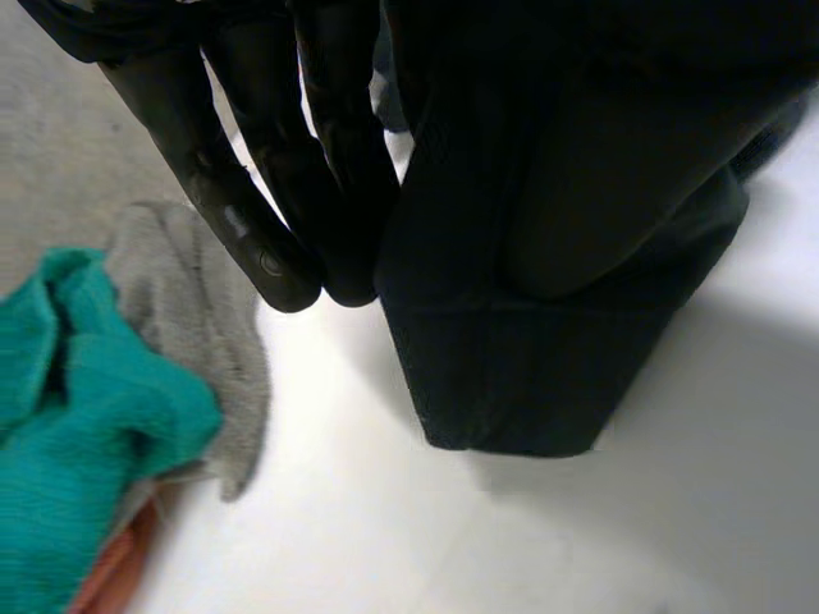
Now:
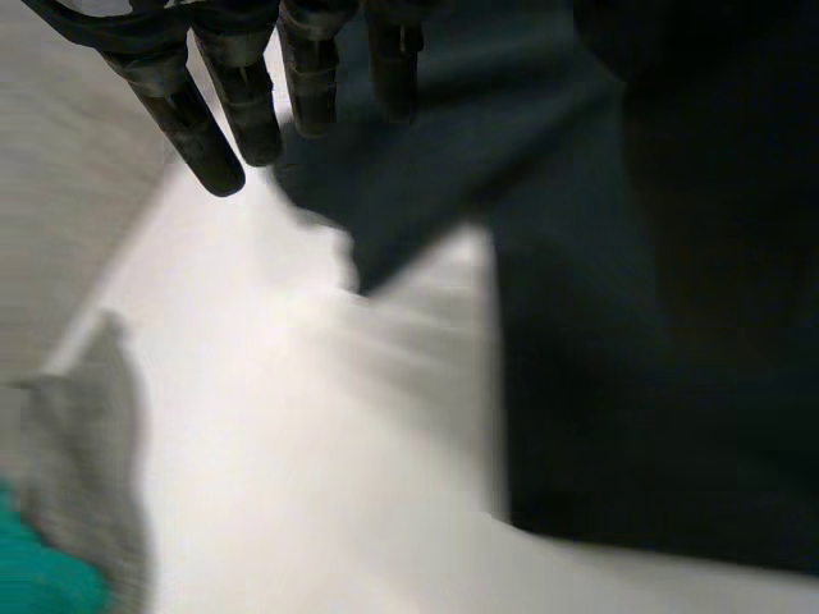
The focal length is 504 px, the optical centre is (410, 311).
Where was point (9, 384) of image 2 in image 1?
[132, 197]
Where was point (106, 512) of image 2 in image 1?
[222, 330]
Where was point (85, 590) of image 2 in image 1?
[193, 402]
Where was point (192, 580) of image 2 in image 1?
[322, 410]
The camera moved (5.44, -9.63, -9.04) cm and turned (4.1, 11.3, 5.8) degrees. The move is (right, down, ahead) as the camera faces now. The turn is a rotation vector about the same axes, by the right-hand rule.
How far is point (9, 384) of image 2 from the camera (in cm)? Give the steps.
Same point in image 1: (132, 197)
Lens distortion: small
Without the rotation = (132, 197) rotated by (-4.1, -11.3, -5.8) degrees = (-21, 258)
Shift in y = 258 - 384 = -126 px
Pixels from centre = 258 - 311 = -53 px
Depth = (focal length · move down - pixels from centre · move ahead) / shift = (504 · (-9.63) - (-53) · (-9.04)) / (-126) = (-4853.52 - 479.12) / (-126) = -5332.64 / (-126) = 42.3 cm
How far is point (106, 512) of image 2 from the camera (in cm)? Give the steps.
Same point in image 1: (222, 330)
Lens distortion: small
Without the rotation = (222, 330) rotated by (-4.1, -11.3, -5.8) degrees = (102, 397)
Shift in y = 397 - 512 = -115 px
Pixels from centre = 397 - 311 = 86 px
Depth = (focal length · move down - pixels from centre · move ahead) / shift = (504 · (-9.63) - 86 · (-9.04)) / (-115) = (-4853.52 - (-777.44)) / (-115) = -4076.08 / (-115) = 35.4 cm
